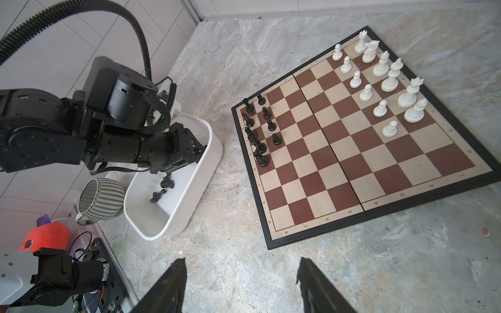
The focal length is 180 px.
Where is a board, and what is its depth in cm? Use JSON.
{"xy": [341, 175], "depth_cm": 26.3}
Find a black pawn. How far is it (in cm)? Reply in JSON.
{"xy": [277, 140], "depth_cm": 32.1}
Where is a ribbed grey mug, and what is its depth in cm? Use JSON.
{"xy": [100, 203], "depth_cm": 43.9}
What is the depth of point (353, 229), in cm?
25.0
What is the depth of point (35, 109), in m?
0.178
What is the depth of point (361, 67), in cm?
30.1
